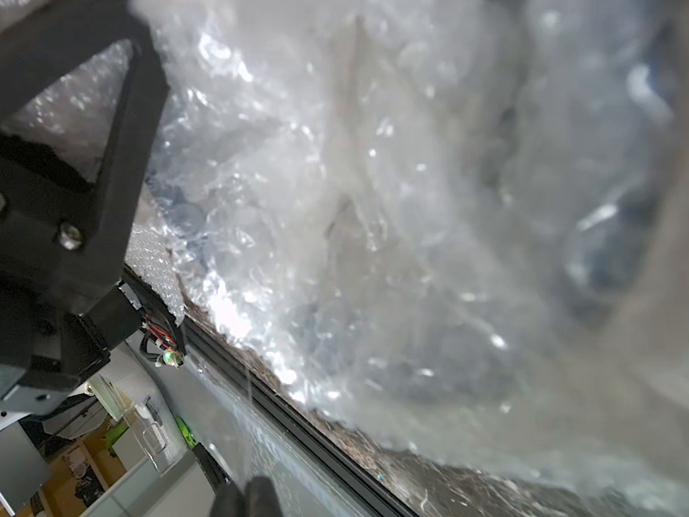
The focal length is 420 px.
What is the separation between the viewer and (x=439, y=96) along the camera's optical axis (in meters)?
0.066

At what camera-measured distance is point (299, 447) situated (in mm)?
369

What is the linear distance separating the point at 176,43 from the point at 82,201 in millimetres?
55

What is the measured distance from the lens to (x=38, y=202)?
0.094 meters

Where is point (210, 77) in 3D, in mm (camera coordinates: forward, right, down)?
(78, -26, -33)

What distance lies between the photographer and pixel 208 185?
102 mm

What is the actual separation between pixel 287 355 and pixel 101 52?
81 mm

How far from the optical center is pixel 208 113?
0.088m

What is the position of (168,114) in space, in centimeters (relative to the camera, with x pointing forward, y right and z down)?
(10.2, -4.6, -3.5)

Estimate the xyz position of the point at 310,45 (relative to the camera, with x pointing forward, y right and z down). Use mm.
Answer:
(69, -6, -32)

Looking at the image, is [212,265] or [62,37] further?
[212,265]

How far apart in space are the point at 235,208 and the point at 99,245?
44 mm

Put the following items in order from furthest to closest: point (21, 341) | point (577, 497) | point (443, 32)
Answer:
1. point (577, 497)
2. point (21, 341)
3. point (443, 32)

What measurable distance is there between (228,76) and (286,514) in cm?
62.6

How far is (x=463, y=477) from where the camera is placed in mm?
215

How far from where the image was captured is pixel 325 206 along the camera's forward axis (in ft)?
0.283

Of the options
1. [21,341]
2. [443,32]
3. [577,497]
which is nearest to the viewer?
[443,32]

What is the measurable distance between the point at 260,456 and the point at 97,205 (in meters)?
0.447

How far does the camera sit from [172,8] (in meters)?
0.074

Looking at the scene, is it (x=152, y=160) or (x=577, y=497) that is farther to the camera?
(x=577, y=497)

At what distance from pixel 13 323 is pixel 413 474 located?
22.1 centimetres

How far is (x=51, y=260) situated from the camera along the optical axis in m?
0.098

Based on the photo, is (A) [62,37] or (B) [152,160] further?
(B) [152,160]
